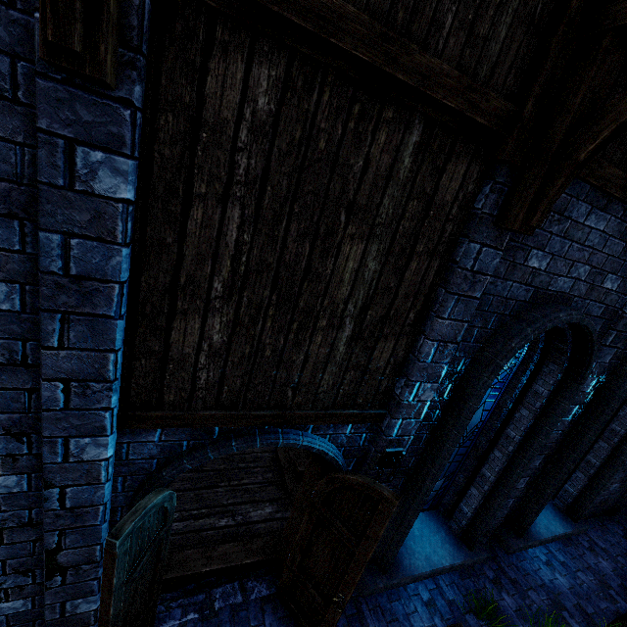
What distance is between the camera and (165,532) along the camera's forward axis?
2.96 m

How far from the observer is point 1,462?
2.22 metres

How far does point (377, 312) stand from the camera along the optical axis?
2871 millimetres

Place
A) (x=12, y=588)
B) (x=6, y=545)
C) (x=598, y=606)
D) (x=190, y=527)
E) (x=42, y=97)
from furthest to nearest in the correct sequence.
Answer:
(x=598, y=606)
(x=190, y=527)
(x=12, y=588)
(x=6, y=545)
(x=42, y=97)

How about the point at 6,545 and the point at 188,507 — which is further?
the point at 188,507

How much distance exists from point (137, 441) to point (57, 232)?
1766mm

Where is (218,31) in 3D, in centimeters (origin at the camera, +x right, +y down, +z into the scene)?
(-52, -154, 171)

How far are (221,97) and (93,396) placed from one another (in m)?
2.12

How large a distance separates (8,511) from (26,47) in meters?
3.07

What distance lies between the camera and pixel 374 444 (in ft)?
11.7

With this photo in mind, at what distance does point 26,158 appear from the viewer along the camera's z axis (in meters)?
1.61

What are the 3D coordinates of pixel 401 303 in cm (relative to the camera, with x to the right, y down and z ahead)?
(82, -10, 292)

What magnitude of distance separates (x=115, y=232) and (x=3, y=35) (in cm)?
92

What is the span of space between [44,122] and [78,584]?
12.2 feet

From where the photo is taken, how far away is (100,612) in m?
2.35

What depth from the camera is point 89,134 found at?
1605 mm

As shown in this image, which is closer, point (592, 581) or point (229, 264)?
point (229, 264)

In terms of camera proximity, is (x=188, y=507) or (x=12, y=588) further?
(x=188, y=507)

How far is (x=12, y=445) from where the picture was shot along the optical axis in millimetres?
2195

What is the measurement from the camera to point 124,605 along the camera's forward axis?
2668 millimetres

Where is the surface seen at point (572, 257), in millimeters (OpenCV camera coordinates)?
(2765, -601, 3346)

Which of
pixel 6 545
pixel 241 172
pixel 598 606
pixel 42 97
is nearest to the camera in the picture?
pixel 42 97

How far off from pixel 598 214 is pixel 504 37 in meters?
2.12
